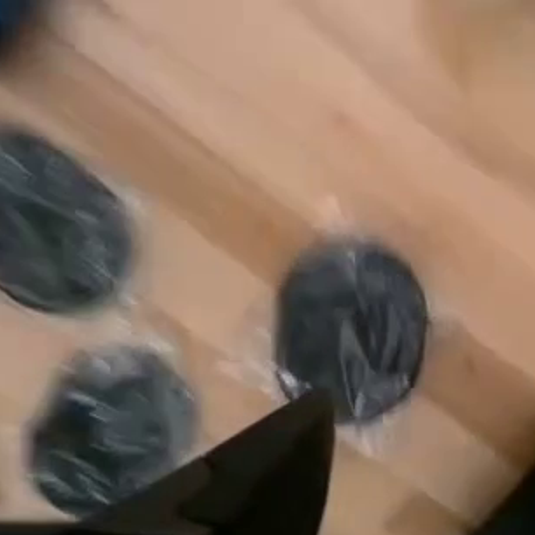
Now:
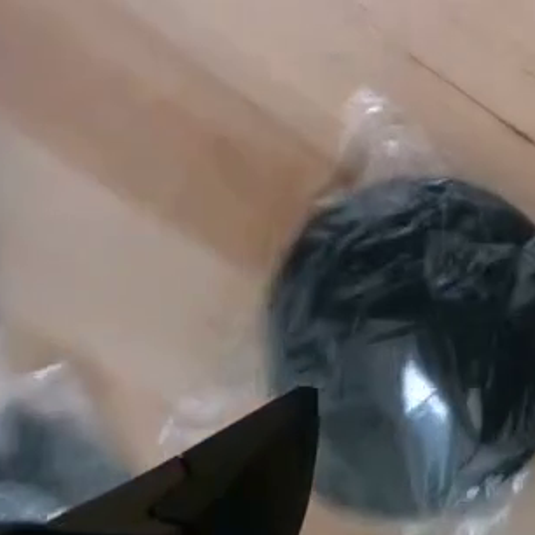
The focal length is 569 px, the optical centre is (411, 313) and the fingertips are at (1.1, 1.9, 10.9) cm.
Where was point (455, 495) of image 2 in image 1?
[373, 412]
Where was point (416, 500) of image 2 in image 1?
[352, 412]
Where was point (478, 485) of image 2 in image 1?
[385, 405]
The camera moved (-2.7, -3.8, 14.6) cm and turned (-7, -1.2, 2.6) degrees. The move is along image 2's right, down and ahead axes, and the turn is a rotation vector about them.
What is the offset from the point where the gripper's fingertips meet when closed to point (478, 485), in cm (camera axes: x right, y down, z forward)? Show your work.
In image 1: (385, 405)
Lens distortion: small
Without the rotation = (385, 405) rotated by (7, 1.2, -2.6) degrees = (400, 335)
Disparity in y = 335 - 485 = -150 px
Pixels from centre = 335 - 313 = 22 px
Depth = (focal length * move down - pixels from centre * move ahead) / disparity = (569 * (-3.8) - 22 * 14.6) / (-150) = (-2162.2 - 321.2) / (-150) = -2483.4 / (-150) = 16.6 cm
Right of the camera = (x - centre x) * depth / focal length = (478 - 411) * 16.6 / 569 = 2.0 cm
Down from the camera = (y - centre y) * depth / focal length = (485 - 313) * 16.6 / 569 = 5.0 cm
Offset = (right, down, depth) - fingertips = (2.0, 5.0, 16.6) - (1.1, 1.9, 10.9) = (0.9, 3.1, 5.7) cm
Between the fingers? no
